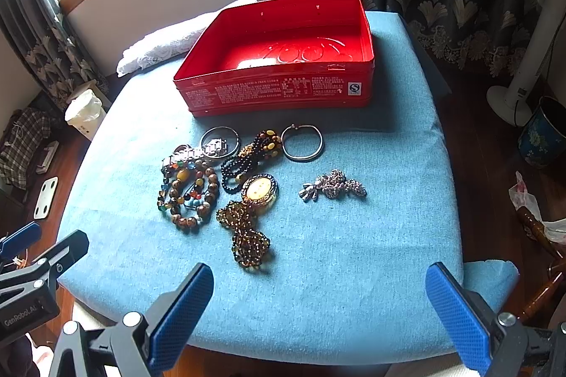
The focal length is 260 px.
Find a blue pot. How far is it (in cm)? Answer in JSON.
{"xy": [534, 140], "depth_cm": 71.7}
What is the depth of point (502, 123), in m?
0.908
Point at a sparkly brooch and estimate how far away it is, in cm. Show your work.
Pixel: (334, 183)
Endpoints: (303, 187), (359, 182)
Span in pixels = sqrt((359 - 303)^2 + (187 - 182)^2) = 56 px
Real span: about 5.4 cm
Depth = focal length * real span / span in pixels = 260 * 5.4 / 56 = 25.1 cm
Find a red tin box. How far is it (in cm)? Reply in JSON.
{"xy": [299, 51], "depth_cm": 36.6}
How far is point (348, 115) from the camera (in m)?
0.294
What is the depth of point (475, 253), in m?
0.697
